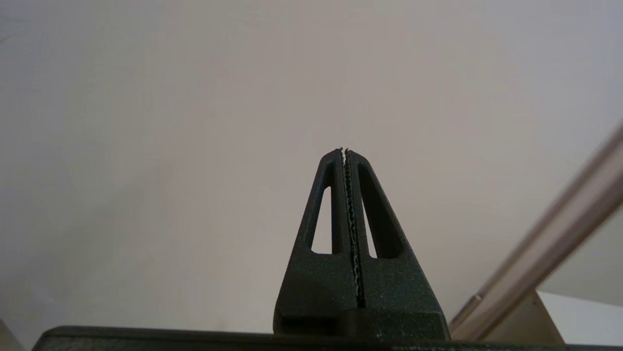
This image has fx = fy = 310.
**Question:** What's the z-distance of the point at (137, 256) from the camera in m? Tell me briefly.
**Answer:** Roughly 0.440m.

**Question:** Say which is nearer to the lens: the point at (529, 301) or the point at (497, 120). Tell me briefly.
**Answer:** The point at (497, 120), I think.

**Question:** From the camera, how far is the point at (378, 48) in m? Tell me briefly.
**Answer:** Approximately 0.304m.

